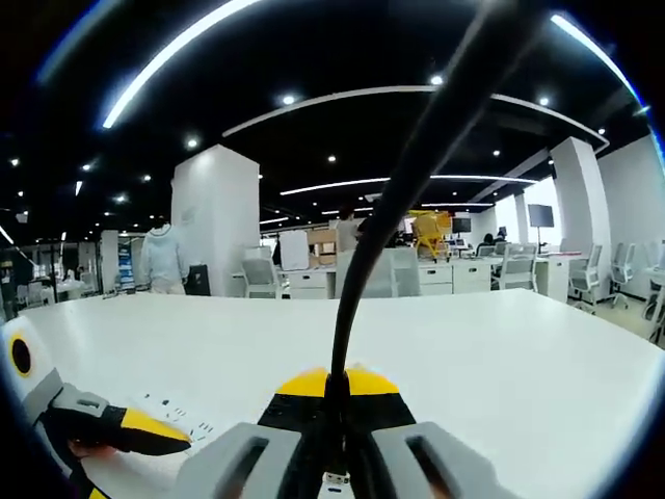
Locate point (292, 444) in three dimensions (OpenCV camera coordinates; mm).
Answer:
(-14, 58, 52)

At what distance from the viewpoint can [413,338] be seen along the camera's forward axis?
13.56 inches

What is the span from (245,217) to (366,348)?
3.115 metres

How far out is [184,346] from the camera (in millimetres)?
320

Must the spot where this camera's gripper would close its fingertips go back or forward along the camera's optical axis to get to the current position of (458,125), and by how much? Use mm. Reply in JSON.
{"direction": "back", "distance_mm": 88}

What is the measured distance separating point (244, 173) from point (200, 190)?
2.572 ft

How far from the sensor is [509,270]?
162.9 cm

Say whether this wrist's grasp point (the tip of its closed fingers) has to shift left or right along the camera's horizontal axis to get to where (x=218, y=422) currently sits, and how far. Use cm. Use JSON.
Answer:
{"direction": "left", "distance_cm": 12.4}

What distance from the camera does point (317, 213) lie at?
551.4 cm

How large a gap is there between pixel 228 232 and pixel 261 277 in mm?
898

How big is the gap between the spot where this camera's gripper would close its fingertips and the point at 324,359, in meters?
0.193

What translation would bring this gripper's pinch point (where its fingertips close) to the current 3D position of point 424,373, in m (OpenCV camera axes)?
(0.097, 0.078, 0.101)

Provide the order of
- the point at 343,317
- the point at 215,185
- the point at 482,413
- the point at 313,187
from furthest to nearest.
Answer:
1. the point at 313,187
2. the point at 215,185
3. the point at 482,413
4. the point at 343,317

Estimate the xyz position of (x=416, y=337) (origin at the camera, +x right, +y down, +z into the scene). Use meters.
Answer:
(0.138, 0.126, 0.347)

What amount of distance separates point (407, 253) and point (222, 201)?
245.3 cm

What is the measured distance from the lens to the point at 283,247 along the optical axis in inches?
86.28

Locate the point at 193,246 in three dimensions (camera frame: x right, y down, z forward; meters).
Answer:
(-1.887, -0.231, 2.467)

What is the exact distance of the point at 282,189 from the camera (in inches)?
205.98

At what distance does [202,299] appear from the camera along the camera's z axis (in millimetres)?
812

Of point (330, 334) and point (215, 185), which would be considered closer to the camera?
point (330, 334)

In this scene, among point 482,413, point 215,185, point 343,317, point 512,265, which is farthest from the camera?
point 215,185

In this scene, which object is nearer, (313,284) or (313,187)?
(313,284)

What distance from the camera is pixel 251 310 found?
2.065ft

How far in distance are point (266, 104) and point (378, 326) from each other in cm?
307.0

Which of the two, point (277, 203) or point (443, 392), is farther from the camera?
point (277, 203)

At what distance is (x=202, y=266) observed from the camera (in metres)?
2.279

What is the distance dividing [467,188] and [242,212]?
5.694m
